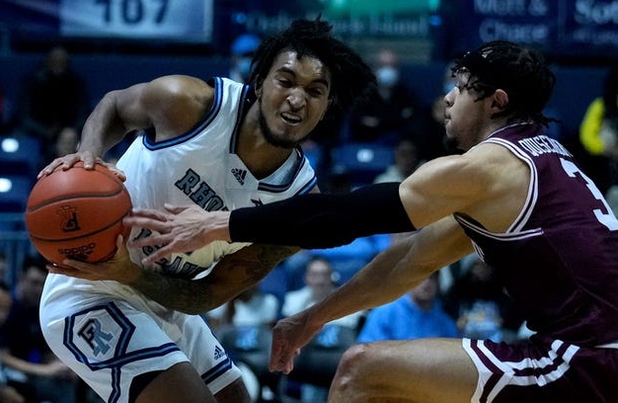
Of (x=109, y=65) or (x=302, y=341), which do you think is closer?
(x=302, y=341)

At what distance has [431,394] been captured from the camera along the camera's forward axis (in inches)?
167

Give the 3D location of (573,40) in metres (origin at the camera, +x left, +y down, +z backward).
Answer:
(-2.40, -1.46, -10.85)

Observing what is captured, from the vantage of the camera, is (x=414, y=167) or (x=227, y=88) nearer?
(x=227, y=88)

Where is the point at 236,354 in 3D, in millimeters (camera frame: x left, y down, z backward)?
(481, 1010, -7913)

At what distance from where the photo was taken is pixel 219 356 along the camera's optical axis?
516cm

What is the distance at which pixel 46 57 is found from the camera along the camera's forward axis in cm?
1071

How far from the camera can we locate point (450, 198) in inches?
165

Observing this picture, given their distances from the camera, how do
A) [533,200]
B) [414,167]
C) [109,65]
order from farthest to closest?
1. [109,65]
2. [414,167]
3. [533,200]

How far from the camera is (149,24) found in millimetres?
11079

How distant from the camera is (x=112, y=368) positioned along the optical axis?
4.73 m

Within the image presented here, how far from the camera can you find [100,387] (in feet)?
15.9

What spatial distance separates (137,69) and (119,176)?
22.4ft

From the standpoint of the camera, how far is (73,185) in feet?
14.6

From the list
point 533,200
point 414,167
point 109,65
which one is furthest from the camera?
point 109,65

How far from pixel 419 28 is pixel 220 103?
6544 mm

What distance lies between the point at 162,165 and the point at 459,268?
4383 mm

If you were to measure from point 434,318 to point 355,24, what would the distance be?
3.99m

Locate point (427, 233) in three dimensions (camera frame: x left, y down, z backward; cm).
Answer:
(-48, 13, -482)

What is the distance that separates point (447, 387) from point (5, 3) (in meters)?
8.16

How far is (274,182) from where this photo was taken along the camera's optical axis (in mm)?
4984

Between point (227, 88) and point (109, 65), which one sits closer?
point (227, 88)

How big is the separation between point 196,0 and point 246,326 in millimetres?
4063
